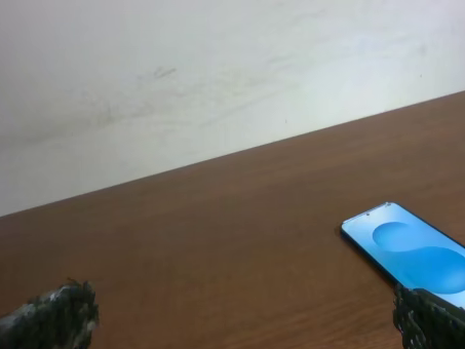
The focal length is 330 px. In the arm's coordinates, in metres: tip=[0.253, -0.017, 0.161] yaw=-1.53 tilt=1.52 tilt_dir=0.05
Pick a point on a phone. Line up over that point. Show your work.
Phone: at (423, 260)
Going straight down, the gripper lands: below the image
Gap right in the image ≈ 0.121 m
Gap up in the image ≈ 0.165 m
Image right, in the arm's axes = (cos(yaw), sin(yaw)) = (cos(-1.53), sin(-1.53)) = (0.041, -0.999)
Image up, in the arm's axes = (-sin(yaw), cos(yaw)) = (0.999, 0.041)
Move = gap right * image right + gap up * image up = 0.121 * (0.041, -0.999) + 0.165 * (0.999, 0.041) = (0.170, -0.114) m
Goal = tip + move = (0.253, -0.017) + (0.170, -0.114) = (0.423, -0.131) m
Length of the move = sqrt(0.170^2 + (-0.114)^2) = 0.205 m
Already lined up (within 0.02 m)? 0.205 >= 0.02, so no
